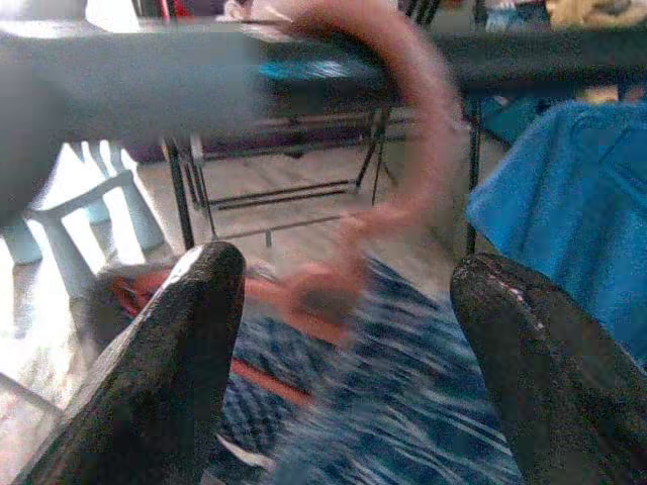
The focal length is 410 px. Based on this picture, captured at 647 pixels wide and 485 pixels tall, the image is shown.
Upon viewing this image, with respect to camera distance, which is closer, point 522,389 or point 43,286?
point 522,389

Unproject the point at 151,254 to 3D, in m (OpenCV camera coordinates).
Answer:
(-0.478, 0.032, 1.121)

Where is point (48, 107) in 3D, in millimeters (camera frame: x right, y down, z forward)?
(-45, -22, 67)

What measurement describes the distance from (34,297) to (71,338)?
0.563ft

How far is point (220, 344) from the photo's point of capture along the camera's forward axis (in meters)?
0.080

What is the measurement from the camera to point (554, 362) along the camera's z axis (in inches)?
2.45

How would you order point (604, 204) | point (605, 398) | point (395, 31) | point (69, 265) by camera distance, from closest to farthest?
point (605, 398) < point (395, 31) < point (604, 204) < point (69, 265)

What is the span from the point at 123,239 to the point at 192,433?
3.984 feet

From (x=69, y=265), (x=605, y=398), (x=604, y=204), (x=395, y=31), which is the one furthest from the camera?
(x=69, y=265)

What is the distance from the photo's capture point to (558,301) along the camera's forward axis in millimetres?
70

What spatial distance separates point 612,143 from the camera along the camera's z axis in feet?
1.100

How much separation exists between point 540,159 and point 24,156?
16.74 inches

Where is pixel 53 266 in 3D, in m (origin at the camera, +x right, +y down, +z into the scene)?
(-0.705, 0.061, 1.056)

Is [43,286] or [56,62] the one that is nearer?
[56,62]

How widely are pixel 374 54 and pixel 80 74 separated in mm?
52

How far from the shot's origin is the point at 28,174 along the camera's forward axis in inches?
2.73

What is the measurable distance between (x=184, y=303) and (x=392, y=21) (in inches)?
2.49

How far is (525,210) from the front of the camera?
0.427 meters

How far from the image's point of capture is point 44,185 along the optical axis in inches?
2.86

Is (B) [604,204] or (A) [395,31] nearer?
(A) [395,31]

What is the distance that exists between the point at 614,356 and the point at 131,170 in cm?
107.7

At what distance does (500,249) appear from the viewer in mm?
464

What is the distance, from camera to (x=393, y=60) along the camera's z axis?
0.261 ft
